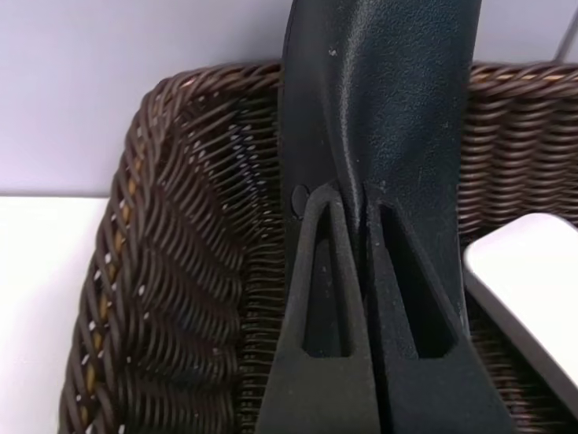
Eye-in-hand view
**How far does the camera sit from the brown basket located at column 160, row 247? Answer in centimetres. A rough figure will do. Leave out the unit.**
20

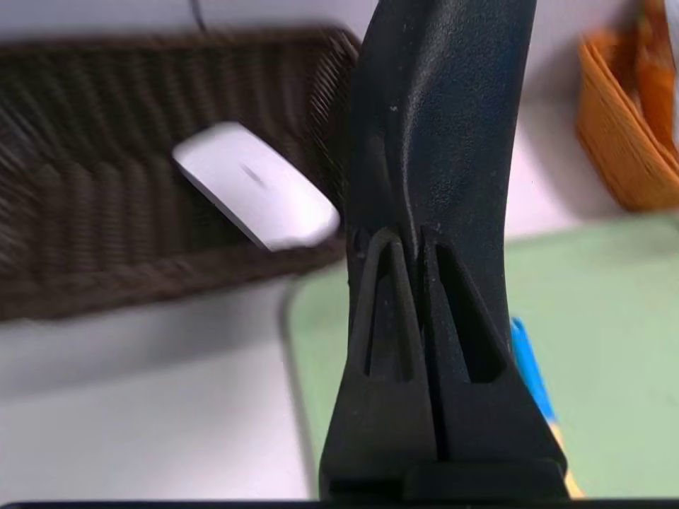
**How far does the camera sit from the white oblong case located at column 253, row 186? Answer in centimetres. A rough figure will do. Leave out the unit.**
34

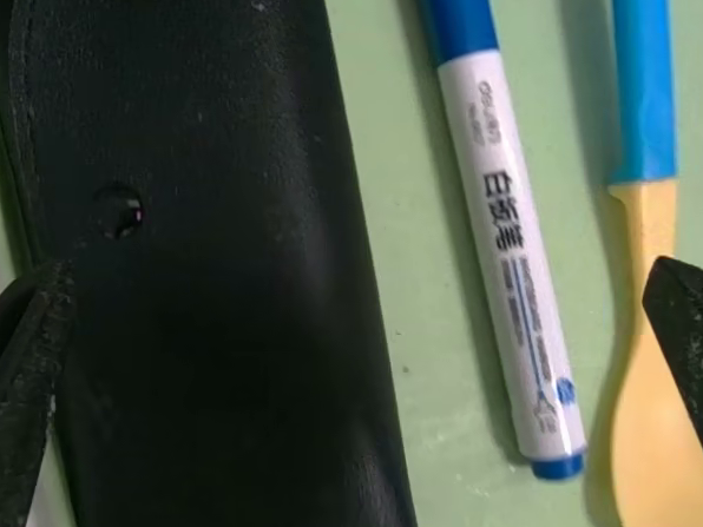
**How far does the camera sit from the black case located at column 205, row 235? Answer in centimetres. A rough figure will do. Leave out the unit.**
15

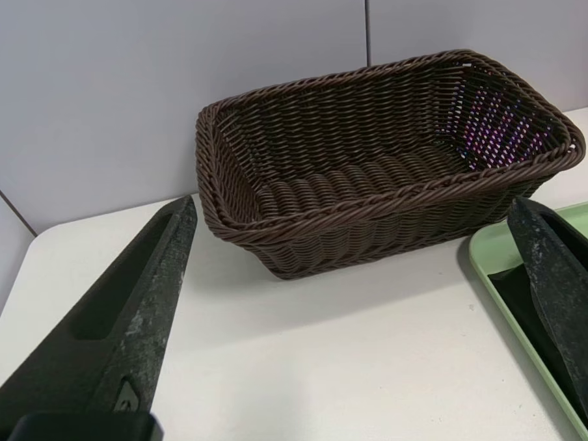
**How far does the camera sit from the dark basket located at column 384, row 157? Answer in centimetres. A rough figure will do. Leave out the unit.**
47

